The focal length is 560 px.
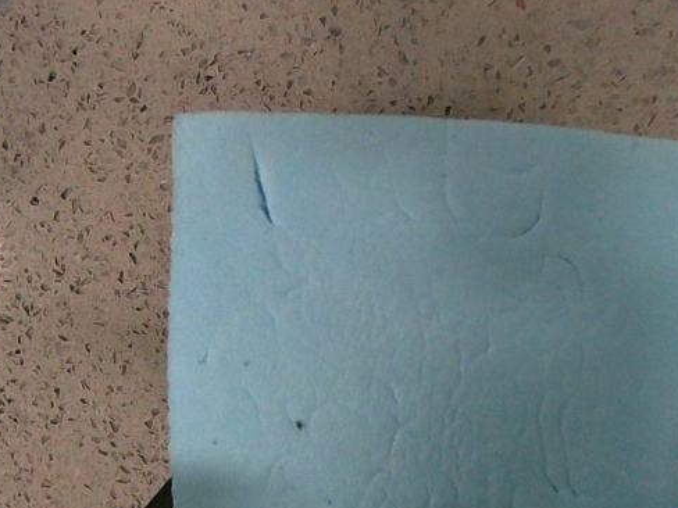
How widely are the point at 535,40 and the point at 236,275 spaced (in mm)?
105

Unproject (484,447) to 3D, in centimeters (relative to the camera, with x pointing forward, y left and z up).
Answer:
(5.8, -1.5, -2.1)

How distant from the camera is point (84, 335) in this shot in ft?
0.485

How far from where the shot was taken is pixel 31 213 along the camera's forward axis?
14.8 cm

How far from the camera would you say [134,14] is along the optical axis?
0.468ft

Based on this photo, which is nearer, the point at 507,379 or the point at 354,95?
the point at 507,379

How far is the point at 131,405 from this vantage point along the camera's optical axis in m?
0.147

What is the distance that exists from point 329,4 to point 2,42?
0.088m

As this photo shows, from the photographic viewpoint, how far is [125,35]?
143mm

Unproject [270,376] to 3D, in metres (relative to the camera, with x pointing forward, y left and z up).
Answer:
(0.060, 0.007, -0.013)

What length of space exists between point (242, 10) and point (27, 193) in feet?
0.246

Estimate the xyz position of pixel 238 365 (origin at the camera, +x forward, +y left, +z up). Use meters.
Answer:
(0.061, 0.011, -0.012)

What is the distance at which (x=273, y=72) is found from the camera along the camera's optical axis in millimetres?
139

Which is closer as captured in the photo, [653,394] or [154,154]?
[653,394]

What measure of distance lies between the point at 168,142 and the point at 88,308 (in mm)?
50

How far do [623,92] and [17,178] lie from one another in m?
0.155

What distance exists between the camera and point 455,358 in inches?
2.29

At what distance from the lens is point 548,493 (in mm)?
58

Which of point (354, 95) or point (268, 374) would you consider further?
point (354, 95)

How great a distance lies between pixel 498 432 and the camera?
58 mm
